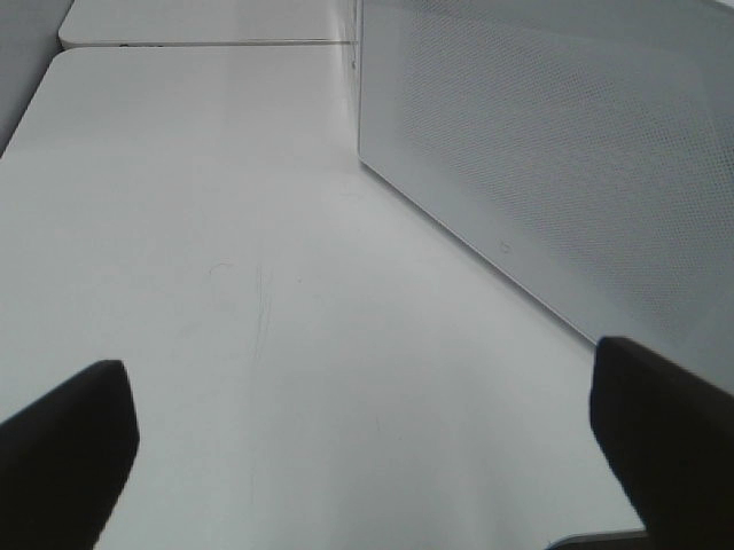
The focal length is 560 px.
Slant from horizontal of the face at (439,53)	89 deg
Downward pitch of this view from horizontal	51 deg
